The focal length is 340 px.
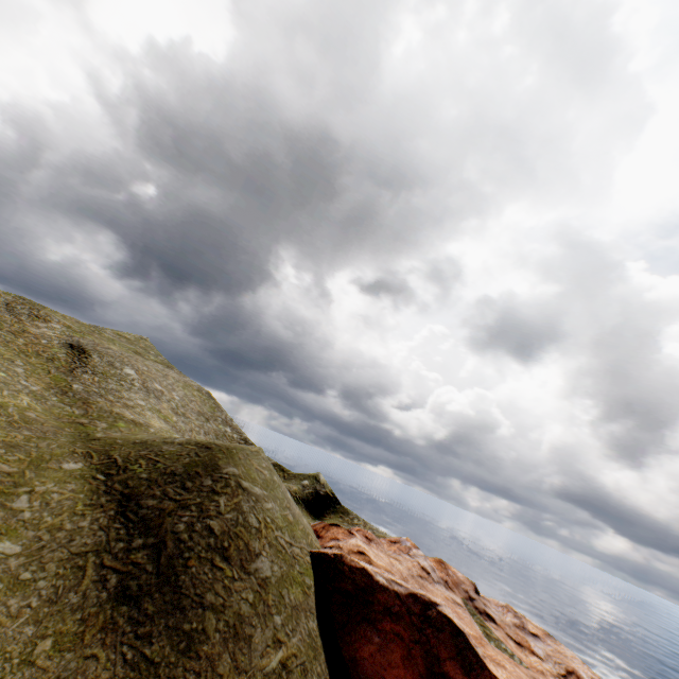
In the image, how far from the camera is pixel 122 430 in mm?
31172

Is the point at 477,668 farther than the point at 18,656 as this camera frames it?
Yes

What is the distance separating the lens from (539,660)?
111ft

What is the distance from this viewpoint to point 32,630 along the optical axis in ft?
45.4

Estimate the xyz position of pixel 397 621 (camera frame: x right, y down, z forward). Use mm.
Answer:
(3821, 18616, 22438)

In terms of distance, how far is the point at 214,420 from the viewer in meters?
56.2

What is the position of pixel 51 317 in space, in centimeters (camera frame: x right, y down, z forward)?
(-4433, -335, 5225)

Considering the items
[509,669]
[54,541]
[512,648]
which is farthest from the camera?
[512,648]

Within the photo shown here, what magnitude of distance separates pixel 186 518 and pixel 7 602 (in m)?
7.87

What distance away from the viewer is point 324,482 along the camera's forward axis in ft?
157

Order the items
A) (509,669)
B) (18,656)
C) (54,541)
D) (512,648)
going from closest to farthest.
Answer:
(18,656) → (54,541) → (509,669) → (512,648)

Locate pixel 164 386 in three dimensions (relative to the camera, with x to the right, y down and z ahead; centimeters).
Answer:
(-2741, 741, 5331)

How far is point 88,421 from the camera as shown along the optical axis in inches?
1215

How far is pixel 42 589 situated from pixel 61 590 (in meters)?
0.71

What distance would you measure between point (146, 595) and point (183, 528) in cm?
364

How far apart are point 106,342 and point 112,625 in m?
54.1

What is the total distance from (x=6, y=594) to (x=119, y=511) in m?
5.76

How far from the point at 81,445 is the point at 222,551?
14.7 meters

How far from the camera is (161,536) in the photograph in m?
19.2

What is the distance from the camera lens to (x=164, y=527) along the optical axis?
19703mm

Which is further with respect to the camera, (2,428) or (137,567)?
(2,428)

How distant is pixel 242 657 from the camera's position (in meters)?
16.6

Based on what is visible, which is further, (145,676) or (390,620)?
(390,620)
